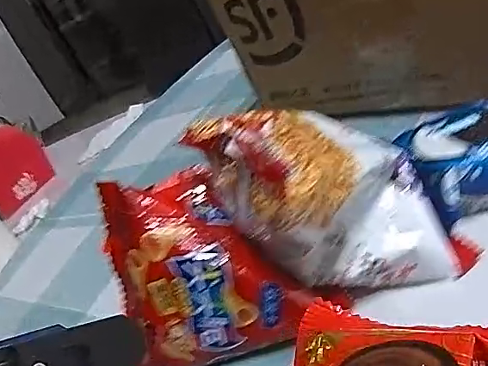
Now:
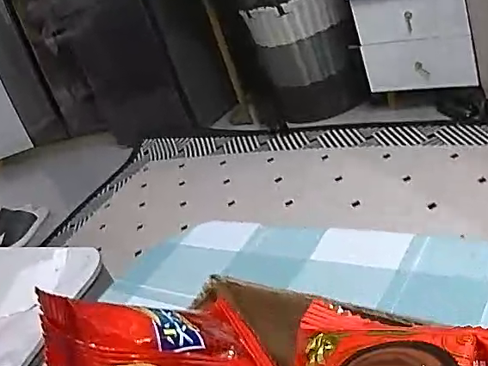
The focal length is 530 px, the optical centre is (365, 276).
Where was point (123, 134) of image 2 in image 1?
[155, 85]
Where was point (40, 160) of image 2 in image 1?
[74, 127]
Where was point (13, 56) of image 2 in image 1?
[37, 33]
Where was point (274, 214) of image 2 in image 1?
hidden
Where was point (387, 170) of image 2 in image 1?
hidden
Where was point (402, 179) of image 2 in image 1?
hidden
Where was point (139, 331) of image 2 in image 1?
moved
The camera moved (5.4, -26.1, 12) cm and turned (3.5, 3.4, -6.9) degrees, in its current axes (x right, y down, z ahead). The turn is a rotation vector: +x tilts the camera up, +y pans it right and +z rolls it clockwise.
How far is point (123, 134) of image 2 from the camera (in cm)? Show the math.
In image 1: (155, 85)
Lens distortion: too large to triangulate
Estimated depth ≈ 212.9 cm
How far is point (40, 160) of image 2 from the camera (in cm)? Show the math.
In image 1: (74, 127)
Lens distortion: too large to triangulate
Estimated depth ≈ 243.8 cm
